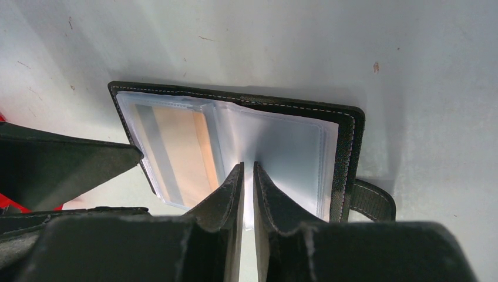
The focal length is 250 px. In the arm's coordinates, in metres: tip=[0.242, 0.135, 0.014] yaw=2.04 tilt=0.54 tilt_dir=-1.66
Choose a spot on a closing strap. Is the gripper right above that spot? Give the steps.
Closing strap: at (372, 202)
Where the gripper would land: (252, 164)
Gap right in the picture ≈ 0.068 m
Gap up in the picture ≈ 0.004 m
Picture right, in the arm's axes = (cos(yaw), sin(yaw)) = (cos(2.04), sin(2.04)) = (-0.452, 0.892)
Picture up, in the arm's axes = (-sin(yaw), cos(yaw)) = (-0.892, -0.452)
Move = gap right × picture right + gap up × picture up = 0.068 × (-0.452, 0.892) + 0.004 × (-0.892, -0.452) = (-0.034, 0.059) m
Goal = tip + move = (0.242, 0.135) + (-0.034, 0.059) = (0.208, 0.194) m
Distance to move = √((-0.034)² + 0.059²) = 0.068 m
Lined up (within 0.02 m)? 0.068 ≥ 0.02, so no
